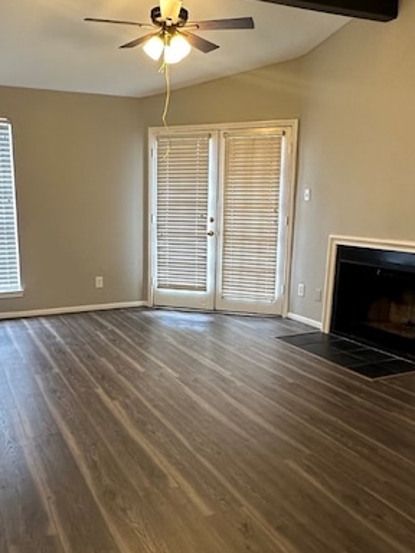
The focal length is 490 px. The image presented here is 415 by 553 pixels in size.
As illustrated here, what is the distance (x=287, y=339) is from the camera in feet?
15.6

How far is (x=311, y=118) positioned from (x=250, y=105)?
72cm

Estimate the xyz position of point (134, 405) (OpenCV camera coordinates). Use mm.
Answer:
(-497, 861, 3148)

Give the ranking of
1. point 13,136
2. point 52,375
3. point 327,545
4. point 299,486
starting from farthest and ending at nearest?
point 13,136
point 52,375
point 299,486
point 327,545

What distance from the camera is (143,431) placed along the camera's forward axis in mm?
2799

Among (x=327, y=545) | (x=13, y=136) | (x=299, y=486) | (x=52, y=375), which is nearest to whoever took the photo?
(x=327, y=545)

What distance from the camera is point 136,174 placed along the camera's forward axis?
5829mm

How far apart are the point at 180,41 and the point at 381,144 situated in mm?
2020

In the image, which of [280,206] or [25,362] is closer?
[25,362]

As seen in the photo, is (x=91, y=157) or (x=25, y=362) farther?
(x=91, y=157)

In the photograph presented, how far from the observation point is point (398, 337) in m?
4.49

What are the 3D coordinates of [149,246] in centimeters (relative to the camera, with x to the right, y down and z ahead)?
(-75, -35, 596)

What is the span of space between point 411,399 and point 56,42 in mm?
3950

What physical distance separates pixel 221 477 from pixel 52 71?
4158 mm

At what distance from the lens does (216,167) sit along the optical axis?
558 cm

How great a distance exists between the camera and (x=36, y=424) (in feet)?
9.23

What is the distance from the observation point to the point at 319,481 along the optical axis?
2.37 metres

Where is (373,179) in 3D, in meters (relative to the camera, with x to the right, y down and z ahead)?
(1.42, -0.83, 4.47)

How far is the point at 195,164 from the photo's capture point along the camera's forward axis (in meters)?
5.65

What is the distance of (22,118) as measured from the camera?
200 inches

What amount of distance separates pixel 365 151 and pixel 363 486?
3086mm

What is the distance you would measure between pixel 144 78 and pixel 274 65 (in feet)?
4.47

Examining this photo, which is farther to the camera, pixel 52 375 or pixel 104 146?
pixel 104 146
